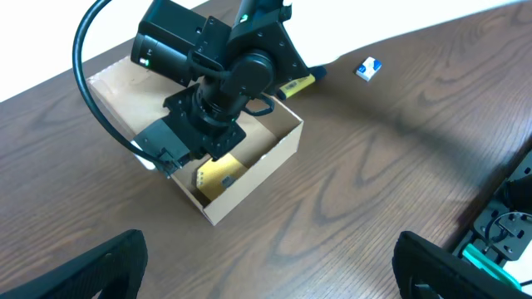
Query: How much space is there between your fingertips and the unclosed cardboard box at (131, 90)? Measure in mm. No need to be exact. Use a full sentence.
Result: The distance separating the unclosed cardboard box from the fingertips is 432 millimeters.
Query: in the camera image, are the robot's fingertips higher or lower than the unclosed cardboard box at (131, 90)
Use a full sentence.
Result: The robot's fingertips are lower in the camera image.
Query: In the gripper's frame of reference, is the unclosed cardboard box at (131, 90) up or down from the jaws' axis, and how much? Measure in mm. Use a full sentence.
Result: The up/down offset of the unclosed cardboard box at (131, 90) from the tool axis, in the gripper frame, is 35 millimeters down.
